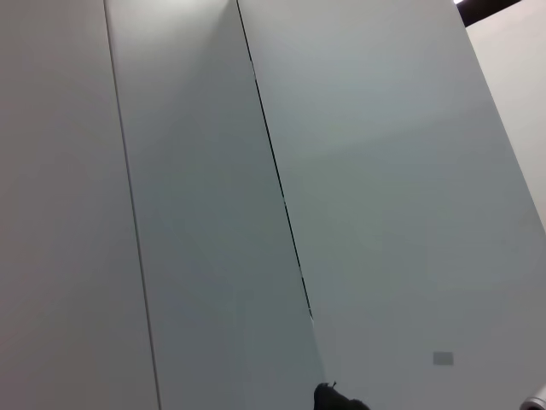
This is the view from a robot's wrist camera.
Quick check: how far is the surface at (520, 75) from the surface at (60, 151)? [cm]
approx. 158.0 centimetres
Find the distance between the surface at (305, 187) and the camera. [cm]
approx. 101.6 centimetres
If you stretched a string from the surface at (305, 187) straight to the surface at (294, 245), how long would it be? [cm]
approx. 11.6 centimetres
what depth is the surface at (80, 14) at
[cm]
approx. 70.6 centimetres
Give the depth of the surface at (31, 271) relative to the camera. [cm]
approx. 50.5 centimetres
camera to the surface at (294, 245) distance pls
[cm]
approx. 100.5 centimetres
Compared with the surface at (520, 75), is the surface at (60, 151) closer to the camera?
yes
